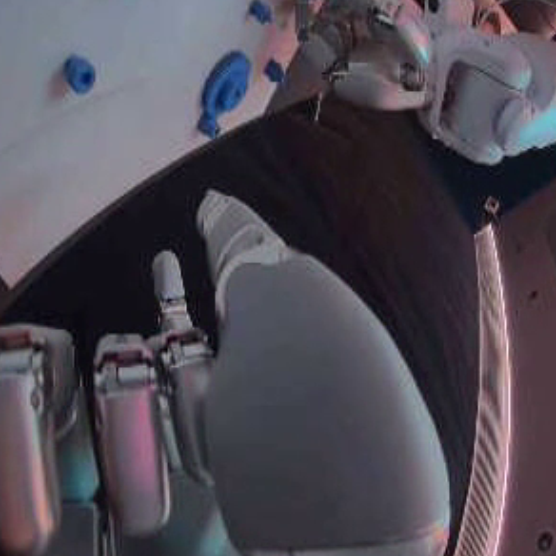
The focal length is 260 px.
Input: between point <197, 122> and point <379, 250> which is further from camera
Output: The more distant is point <379, 250>.
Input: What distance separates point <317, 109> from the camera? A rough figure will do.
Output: Roughly 1210 millimetres from the viewpoint.
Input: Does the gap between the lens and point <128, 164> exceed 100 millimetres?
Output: yep
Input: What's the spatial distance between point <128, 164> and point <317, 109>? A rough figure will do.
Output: Roughly 1218 millimetres.
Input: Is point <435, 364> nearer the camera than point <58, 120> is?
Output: nope
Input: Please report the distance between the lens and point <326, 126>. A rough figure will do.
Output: Maybe 1229 millimetres.
